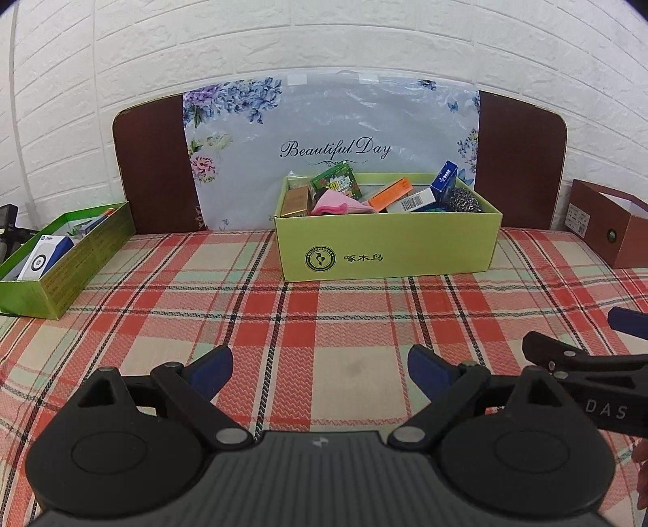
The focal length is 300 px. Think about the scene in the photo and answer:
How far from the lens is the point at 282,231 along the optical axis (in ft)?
1.080

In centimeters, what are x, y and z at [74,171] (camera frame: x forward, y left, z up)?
(46.8, 54.2, 22.6)

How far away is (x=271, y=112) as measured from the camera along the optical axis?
41.1 cm

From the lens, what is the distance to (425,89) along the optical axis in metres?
0.383

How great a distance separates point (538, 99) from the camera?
14.83 inches

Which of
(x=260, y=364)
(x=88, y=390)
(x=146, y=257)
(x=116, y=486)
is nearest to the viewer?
(x=116, y=486)

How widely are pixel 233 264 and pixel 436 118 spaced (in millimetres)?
382

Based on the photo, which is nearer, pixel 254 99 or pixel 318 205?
pixel 318 205

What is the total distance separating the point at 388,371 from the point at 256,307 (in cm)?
16.3

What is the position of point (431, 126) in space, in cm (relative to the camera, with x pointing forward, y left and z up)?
(41.3, -17.6, 23.3)

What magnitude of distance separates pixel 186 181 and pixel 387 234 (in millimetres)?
358

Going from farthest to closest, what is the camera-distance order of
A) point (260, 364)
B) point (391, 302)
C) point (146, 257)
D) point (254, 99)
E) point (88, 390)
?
point (146, 257), point (254, 99), point (391, 302), point (260, 364), point (88, 390)

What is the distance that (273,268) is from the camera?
15.66 inches

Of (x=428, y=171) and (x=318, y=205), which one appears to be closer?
(x=318, y=205)

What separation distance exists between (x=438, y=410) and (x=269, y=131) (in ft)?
1.488

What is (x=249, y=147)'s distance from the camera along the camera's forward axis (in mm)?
440

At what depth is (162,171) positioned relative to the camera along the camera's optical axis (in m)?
0.464

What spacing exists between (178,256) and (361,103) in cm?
36.8

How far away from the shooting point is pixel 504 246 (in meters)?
0.422

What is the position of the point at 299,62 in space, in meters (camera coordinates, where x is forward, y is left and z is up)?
(0.386, 0.033, 0.331)

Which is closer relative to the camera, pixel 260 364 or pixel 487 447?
pixel 487 447

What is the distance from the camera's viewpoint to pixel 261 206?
50.0cm

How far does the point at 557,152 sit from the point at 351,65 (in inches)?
16.37
